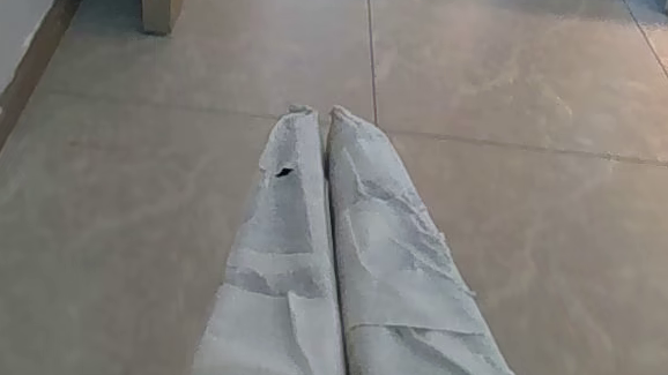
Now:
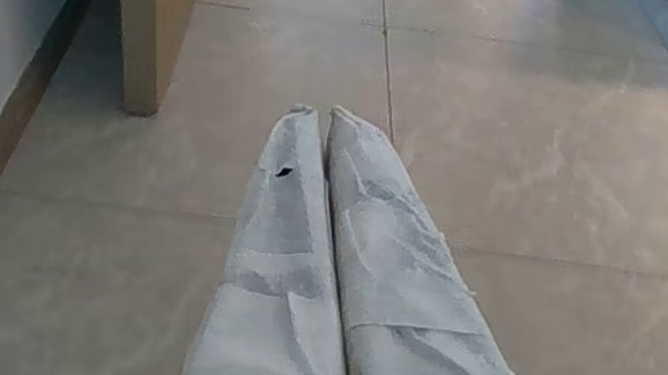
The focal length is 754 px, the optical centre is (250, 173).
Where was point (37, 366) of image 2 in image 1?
[80, 210]
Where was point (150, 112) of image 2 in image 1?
[165, 32]
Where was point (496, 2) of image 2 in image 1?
out of view
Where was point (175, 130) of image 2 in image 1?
[186, 46]
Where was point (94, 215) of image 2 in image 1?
[120, 107]
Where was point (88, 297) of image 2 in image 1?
[118, 164]
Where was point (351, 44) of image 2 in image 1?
out of view
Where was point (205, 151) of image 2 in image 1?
[212, 62]
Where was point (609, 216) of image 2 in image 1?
[556, 112]
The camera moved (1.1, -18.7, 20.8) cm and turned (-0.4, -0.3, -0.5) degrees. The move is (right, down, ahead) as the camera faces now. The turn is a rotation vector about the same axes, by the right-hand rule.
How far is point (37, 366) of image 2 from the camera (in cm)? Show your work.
Same point in image 1: (80, 210)
Lens distortion: small
With the camera's turn undone = (80, 210) rotated by (0.4, 0.3, 0.5) degrees = (84, 203)
Shift in y = 203 - 366 = -163 px
Pixels from centre = 203 - 173 = 30 px
Depth = (focal length * move down - pixels from centre * move ahead) / shift = (754 * (-18.7) - 30 * 20.8) / (-163) = (-14099.8 - 624) / (-163) = -14723.8 / (-163) = 90.3 cm
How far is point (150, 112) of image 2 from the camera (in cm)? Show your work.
Same point in image 1: (165, 32)
Lens distortion: small
With the camera's turn undone = (165, 32) rotated by (0.4, 0.3, 0.5) degrees = (170, 26)
Shift in y = 26 - 112 = -86 px
Pixels from centre = 26 - 173 = -147 px
Depth = (focal length * move down - pixels from centre * move ahead) / shift = (754 * (-18.7) - (-147) * 20.8) / (-86) = (-14099.8 - (-3057.6)) / (-86) = -11042.2 / (-86) = 128.4 cm
